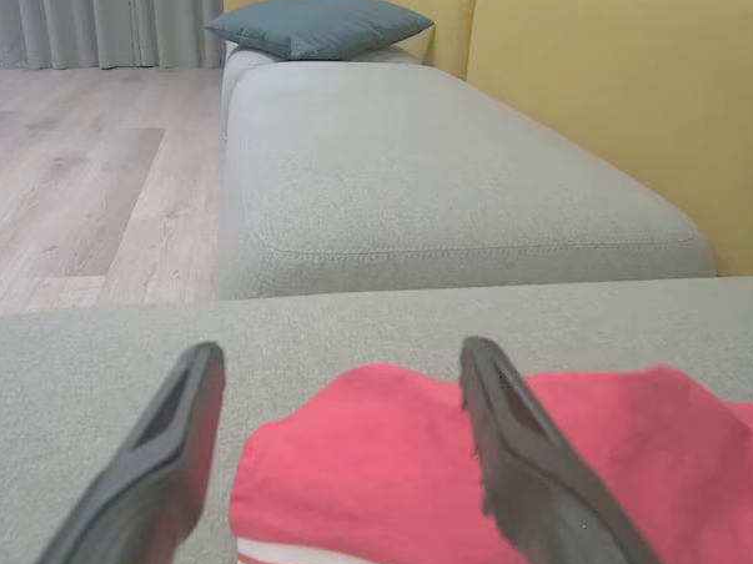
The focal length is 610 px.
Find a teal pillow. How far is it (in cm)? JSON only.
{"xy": [319, 25], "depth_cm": 159.4}
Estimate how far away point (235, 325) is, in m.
0.43
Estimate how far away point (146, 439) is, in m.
0.09
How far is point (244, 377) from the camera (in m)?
0.36
